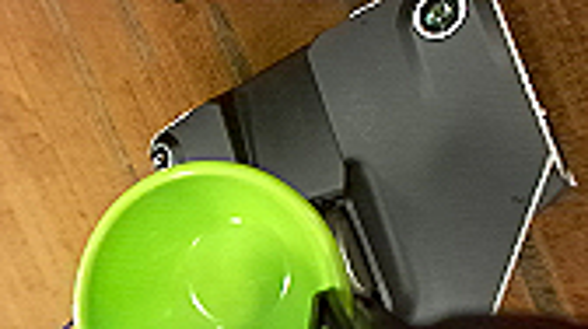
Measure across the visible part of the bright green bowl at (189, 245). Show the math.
True size ≈ 11.2 cm
Endpoints: (85, 245), (337, 245)
Apparent size = 337 - 85 = 252 px
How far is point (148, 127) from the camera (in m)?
1.050
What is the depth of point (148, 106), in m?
1.028
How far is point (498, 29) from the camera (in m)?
0.347
